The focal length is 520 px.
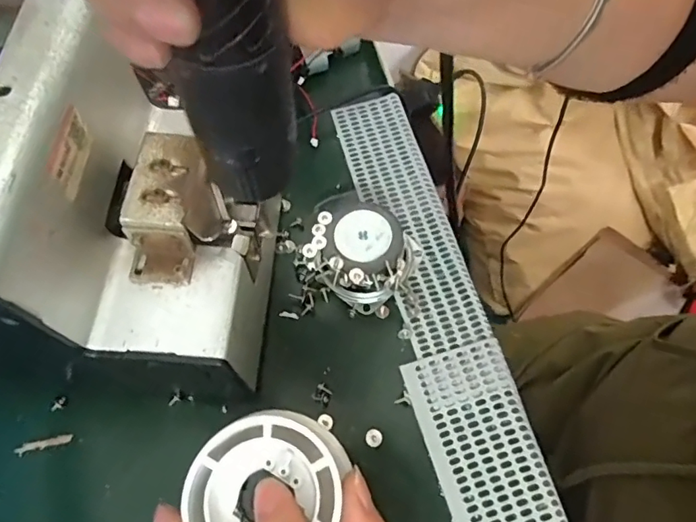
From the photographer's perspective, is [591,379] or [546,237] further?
[546,237]

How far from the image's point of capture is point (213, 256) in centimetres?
22.0

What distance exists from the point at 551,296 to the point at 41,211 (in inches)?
36.13

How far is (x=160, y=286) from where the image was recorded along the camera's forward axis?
214 millimetres

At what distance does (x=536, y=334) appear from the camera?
449mm

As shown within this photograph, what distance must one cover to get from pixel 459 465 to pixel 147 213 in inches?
7.44

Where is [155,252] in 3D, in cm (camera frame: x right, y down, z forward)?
(-8.2, -0.4, 22.0)

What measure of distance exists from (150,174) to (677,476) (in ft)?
1.009

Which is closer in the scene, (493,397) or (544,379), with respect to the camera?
(493,397)

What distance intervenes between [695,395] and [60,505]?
1.144 ft

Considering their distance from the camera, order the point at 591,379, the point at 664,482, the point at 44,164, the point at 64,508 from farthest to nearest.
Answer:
the point at 591,379, the point at 664,482, the point at 64,508, the point at 44,164

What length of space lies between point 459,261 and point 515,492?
0.124 meters

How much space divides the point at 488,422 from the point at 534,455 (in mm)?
26

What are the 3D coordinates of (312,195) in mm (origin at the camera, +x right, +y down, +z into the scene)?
(-23, -42, 329)

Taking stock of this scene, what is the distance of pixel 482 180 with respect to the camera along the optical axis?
0.860m

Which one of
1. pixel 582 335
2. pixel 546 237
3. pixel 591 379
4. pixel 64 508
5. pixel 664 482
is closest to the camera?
pixel 64 508

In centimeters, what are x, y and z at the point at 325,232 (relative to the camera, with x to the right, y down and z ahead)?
(-1.2, -1.5, 28.3)

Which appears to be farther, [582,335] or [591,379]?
[582,335]

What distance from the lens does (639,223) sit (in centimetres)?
87.3

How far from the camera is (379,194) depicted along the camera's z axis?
32.4 centimetres

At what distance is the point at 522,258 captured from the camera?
35.99 inches

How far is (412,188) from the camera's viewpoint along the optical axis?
32.4cm

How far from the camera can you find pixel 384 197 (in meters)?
0.323
